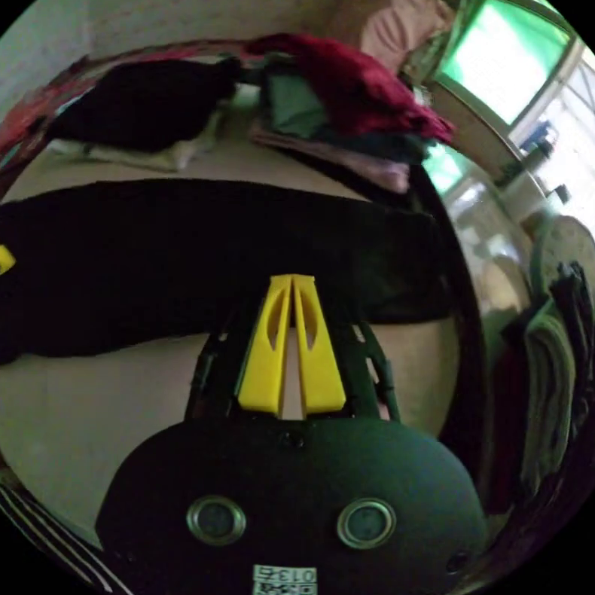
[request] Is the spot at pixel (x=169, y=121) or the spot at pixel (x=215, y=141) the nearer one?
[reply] The spot at pixel (x=169, y=121)
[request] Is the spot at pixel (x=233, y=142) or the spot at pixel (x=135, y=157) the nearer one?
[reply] The spot at pixel (x=135, y=157)
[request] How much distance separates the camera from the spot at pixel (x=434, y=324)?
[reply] 0.376 metres
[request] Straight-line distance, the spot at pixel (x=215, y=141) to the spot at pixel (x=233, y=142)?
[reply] 0.046 metres
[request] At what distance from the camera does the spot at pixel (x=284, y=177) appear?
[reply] 0.396 metres
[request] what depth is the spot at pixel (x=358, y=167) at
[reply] 0.411 metres
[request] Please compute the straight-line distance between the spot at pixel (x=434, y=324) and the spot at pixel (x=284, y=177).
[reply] 0.431 metres
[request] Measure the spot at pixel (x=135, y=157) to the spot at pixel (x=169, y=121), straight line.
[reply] 0.107 metres
